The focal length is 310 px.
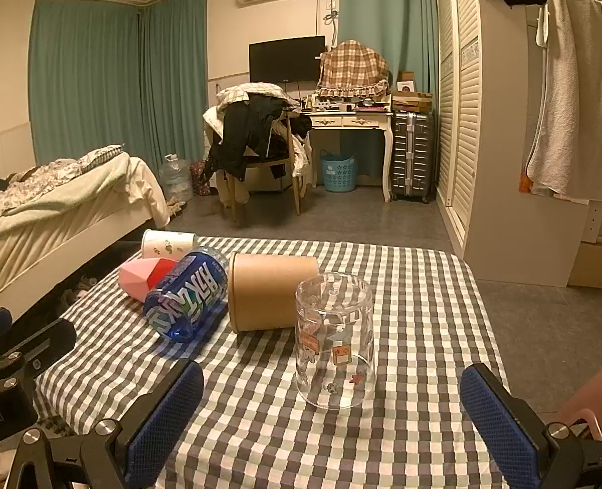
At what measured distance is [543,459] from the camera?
43 millimetres

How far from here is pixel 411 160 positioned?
2.20 meters

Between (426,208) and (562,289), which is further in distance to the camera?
(426,208)

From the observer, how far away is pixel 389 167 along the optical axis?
7.494ft

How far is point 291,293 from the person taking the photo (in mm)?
283

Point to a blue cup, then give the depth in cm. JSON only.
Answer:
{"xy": [188, 300], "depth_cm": 29.6}

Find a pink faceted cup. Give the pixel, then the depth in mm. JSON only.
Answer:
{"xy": [146, 275], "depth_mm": 342}

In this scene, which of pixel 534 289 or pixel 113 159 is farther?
pixel 113 159

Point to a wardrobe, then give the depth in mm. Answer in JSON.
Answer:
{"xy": [484, 112], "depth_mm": 973}

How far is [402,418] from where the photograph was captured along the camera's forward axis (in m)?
0.21

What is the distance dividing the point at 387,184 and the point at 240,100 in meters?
1.32

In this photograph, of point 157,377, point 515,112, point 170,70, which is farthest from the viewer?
point 170,70

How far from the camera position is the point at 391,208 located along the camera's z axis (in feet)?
7.36

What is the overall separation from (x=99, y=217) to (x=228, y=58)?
2.29 m

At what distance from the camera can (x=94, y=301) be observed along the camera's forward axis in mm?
390

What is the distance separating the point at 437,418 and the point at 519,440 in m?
0.18

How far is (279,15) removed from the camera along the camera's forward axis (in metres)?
2.37

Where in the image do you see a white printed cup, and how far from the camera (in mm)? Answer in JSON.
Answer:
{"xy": [168, 243], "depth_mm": 436}

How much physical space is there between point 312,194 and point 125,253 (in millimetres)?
1601

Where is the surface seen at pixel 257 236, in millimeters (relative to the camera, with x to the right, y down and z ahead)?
(-271, -53, 1913)

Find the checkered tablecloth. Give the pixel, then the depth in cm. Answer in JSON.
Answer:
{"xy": [324, 448], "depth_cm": 19.1}

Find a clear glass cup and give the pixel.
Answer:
[335, 340]

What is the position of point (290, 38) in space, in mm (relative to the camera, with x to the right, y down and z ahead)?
(-143, -1905, 2400)
